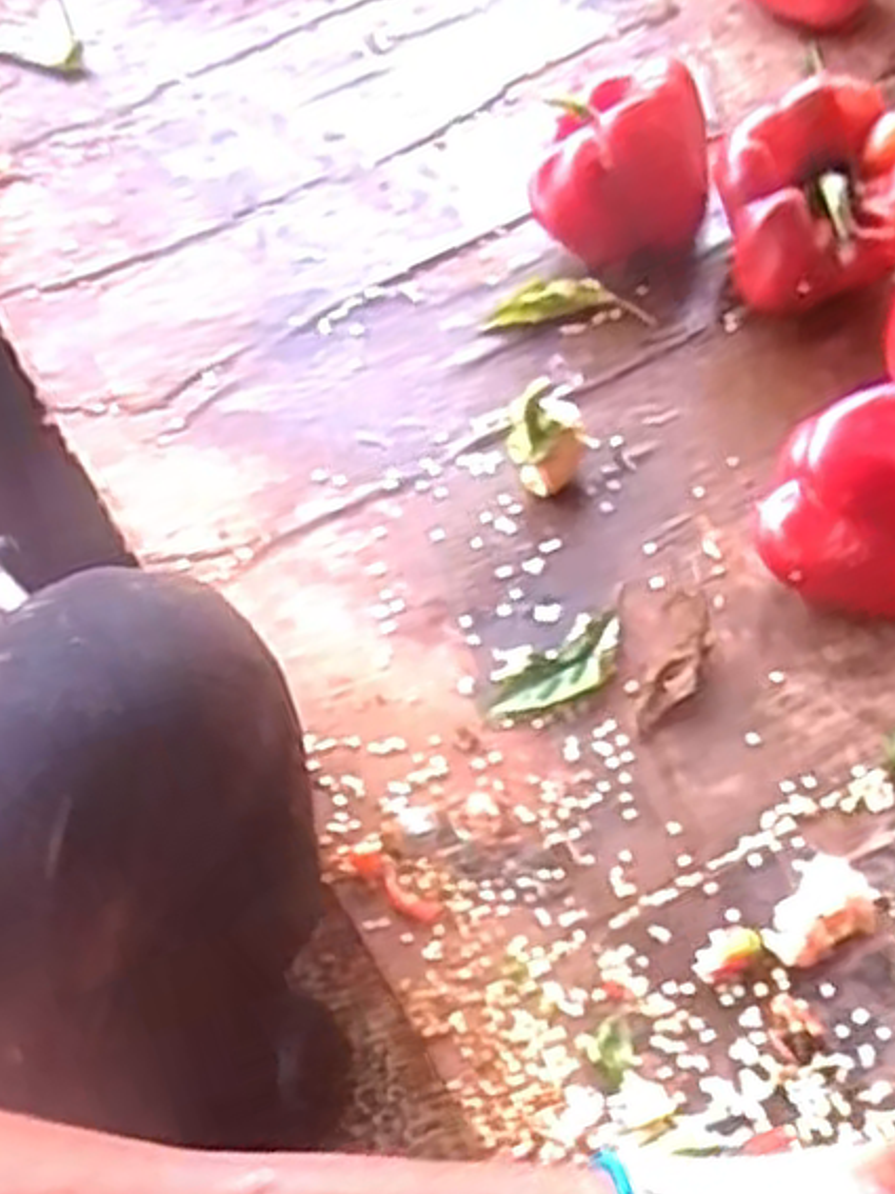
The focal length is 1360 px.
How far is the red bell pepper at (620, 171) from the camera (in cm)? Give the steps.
Endpoints: (617, 74), (617, 279)
Real span ≈ 9.9 cm
Span in pixels = 279 − 74 = 205 px
Distance from the camera = focal length × real span / span in pixels = 1360 × 9.9 / 205 = 65.7 cm
